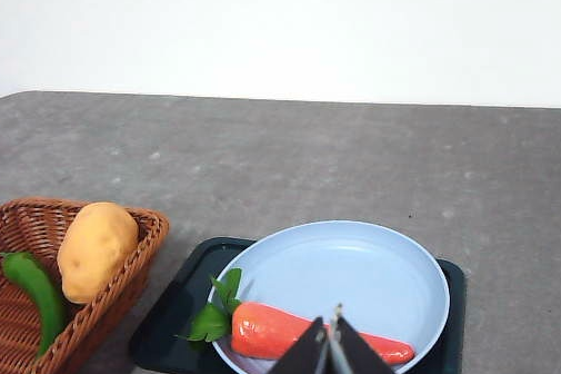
Prompt: If arms enter from the left and right edges of the photo and the nearer arm always does the grasp, should the left arm take the potato?
Response: yes

Prompt: To pass between the potato and the carrot without going around either, which side of the carrot should the fingers skim past, right or left?
Response: left

Prompt: If the green pepper near (22,268) gets towed away from the middle of the image, which side goes first, left or right?
Response: left

Prompt: If the green pepper near (22,268) swapped spots with whatever lies at the centre of the frame, would the centre item head right or left?
Response: left

Prompt: Someone sees this photo directly on a screen. Which half, left or right, should they look at to find the part of the wicker basket near (2,341)?
Response: left

